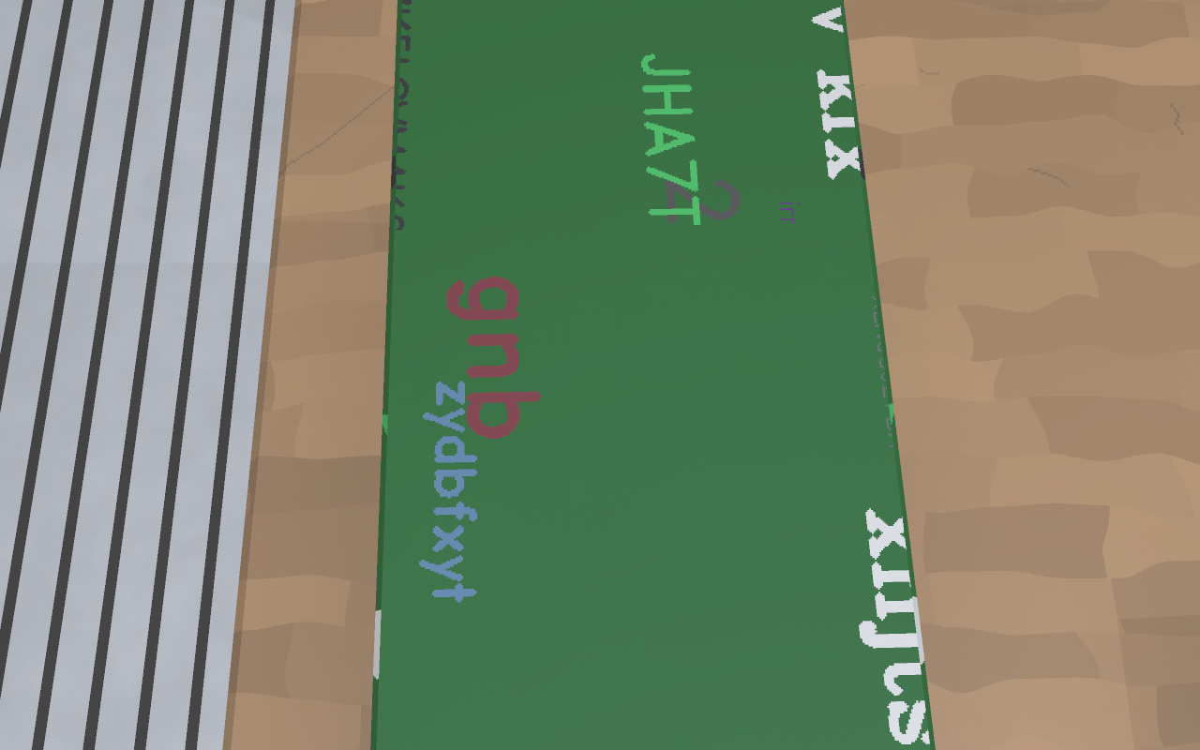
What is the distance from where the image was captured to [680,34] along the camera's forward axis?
184 mm

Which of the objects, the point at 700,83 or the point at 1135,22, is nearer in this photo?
the point at 700,83

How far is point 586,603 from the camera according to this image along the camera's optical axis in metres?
0.153

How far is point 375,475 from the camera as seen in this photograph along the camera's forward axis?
24.1cm

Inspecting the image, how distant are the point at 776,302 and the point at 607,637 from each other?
4.9cm

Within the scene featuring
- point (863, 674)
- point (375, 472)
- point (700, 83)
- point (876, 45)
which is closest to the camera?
point (863, 674)

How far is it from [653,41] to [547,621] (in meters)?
0.084

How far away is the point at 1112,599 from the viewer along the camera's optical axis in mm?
235

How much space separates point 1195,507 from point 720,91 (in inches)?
5.15

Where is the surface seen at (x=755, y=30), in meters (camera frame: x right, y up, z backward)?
(0.022, 0.050, -0.185)

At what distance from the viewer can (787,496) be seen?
0.159 m

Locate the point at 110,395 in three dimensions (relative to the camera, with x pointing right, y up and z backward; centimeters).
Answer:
(-37.3, -1.5, -97.7)

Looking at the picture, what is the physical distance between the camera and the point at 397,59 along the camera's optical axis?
7.18 inches

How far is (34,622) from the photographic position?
912mm

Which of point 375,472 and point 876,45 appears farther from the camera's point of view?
point 876,45

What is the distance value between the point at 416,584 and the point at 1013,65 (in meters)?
0.192

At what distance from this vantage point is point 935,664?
0.230 meters

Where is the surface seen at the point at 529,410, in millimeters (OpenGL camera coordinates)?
(-9, -4, -162)

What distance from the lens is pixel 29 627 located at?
2.986 feet

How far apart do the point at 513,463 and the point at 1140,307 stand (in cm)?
15.6

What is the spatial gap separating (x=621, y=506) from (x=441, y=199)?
49mm

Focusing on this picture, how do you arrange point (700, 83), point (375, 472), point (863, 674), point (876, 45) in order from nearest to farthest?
1. point (863, 674)
2. point (700, 83)
3. point (375, 472)
4. point (876, 45)

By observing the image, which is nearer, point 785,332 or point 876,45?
point 785,332
